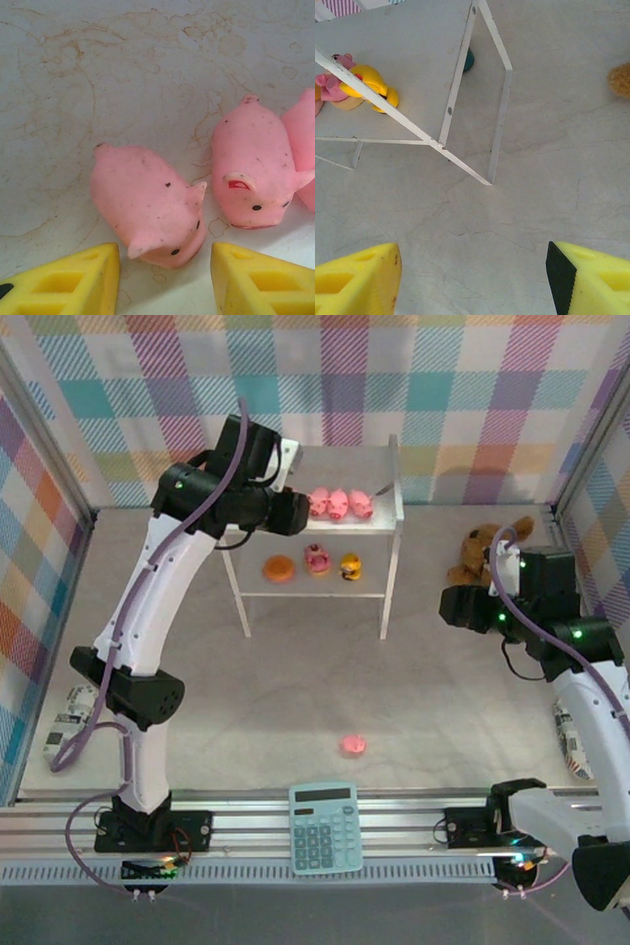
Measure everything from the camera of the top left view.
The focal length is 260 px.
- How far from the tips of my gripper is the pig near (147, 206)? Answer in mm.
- around 25 mm
